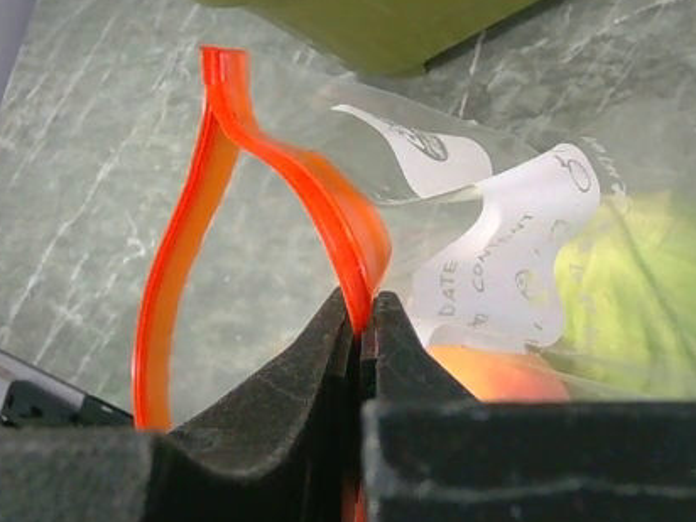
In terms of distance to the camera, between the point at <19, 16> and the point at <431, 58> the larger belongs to the point at <19, 16>.
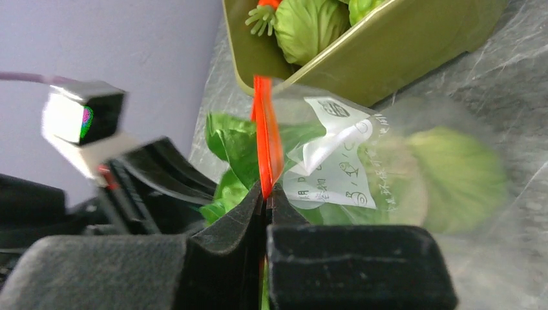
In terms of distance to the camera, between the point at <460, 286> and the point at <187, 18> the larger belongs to the point at <187, 18>.
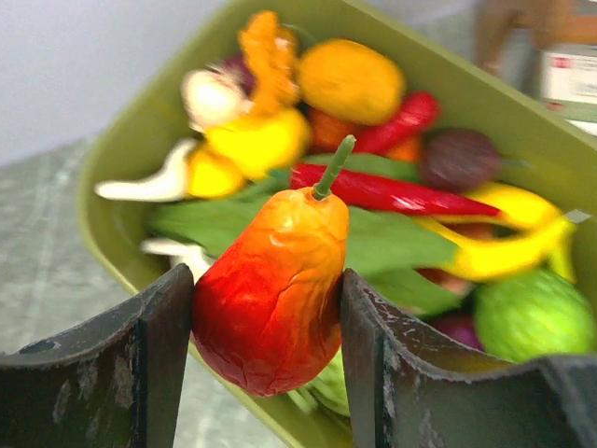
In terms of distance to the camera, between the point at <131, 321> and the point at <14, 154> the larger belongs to the point at <14, 154>.
